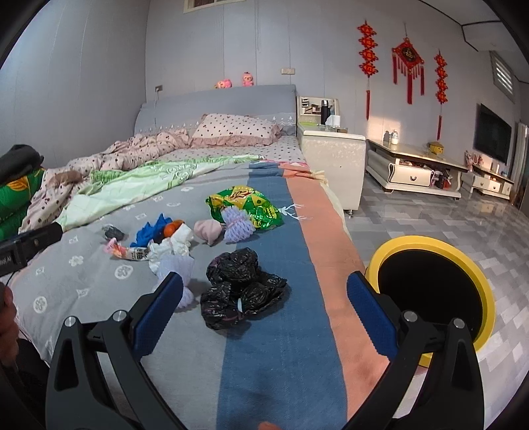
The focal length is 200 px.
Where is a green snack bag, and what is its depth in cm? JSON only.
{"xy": [245, 197], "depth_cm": 43.6}
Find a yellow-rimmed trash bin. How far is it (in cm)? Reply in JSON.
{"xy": [428, 278], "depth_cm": 31.1}
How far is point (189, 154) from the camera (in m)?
1.429
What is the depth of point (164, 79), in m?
2.031
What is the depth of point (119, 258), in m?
0.349
